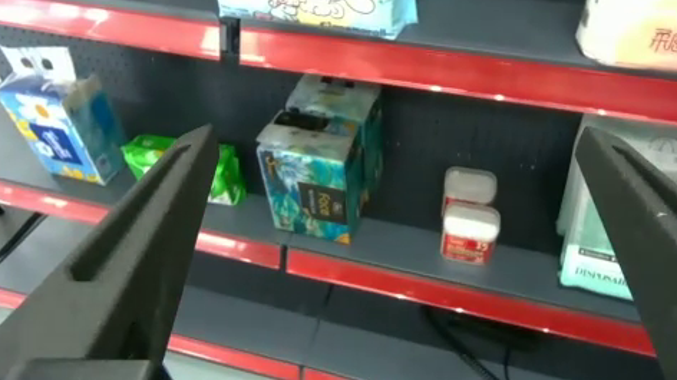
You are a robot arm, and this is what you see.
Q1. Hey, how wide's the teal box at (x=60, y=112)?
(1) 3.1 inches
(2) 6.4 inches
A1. (2)

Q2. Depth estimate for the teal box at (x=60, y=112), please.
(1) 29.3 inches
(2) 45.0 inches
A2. (1)

